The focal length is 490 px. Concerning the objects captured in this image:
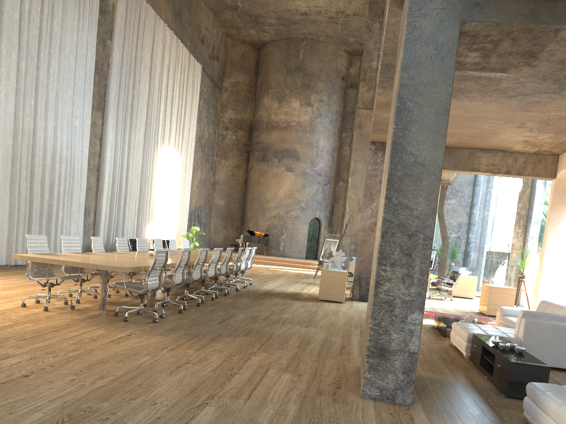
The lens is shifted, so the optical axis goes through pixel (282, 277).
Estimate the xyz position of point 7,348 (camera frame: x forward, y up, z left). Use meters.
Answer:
(4.73, -0.69, 2.68)

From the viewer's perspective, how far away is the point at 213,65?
24.0 meters

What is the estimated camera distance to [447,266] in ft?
58.2

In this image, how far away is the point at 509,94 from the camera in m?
7.36

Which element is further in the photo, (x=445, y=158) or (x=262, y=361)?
(x=445, y=158)

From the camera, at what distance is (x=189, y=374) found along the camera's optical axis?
450 centimetres

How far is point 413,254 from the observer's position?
417 cm

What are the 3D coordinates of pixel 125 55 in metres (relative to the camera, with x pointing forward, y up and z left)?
(15.14, 6.93, 4.92)

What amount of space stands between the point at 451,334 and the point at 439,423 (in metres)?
3.70

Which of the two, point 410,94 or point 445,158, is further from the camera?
point 445,158

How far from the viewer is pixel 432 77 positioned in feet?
13.3

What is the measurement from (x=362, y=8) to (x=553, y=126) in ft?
49.8

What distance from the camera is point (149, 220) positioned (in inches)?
717

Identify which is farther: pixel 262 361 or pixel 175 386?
pixel 262 361

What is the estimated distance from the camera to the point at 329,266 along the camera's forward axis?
25.3 metres

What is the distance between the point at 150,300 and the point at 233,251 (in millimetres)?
19046

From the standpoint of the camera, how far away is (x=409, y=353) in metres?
4.23

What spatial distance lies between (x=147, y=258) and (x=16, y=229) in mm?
5028

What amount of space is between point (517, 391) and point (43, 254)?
628cm

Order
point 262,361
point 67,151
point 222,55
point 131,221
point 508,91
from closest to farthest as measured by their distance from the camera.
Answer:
point 262,361 < point 508,91 < point 67,151 < point 131,221 < point 222,55

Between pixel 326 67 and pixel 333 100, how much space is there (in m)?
1.67

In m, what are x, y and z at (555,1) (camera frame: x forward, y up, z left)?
(3.88, 2.20, -2.17)

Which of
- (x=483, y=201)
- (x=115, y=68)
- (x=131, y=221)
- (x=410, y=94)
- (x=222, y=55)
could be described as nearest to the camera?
(x=410, y=94)
